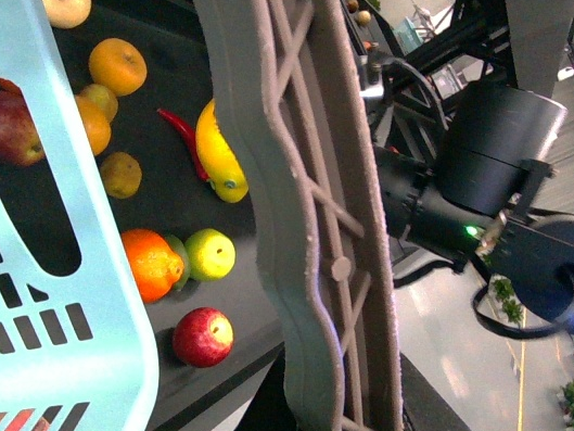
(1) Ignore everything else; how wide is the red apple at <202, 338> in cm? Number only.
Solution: 7.7
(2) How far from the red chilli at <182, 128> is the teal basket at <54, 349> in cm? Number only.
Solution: 55.4
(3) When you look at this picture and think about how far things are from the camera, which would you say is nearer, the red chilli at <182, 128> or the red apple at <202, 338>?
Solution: red apple
